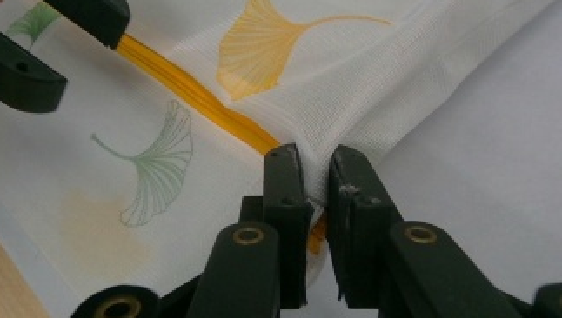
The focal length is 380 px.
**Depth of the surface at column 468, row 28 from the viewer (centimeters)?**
14.4 centimeters.

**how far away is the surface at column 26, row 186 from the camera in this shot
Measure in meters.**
0.189 meters.

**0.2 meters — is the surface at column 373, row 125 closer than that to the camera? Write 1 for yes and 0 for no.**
1

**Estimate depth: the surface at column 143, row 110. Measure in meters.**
0.188 meters.

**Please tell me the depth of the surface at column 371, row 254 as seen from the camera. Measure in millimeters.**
77 millimeters.

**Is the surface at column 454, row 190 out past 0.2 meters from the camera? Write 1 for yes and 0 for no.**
0

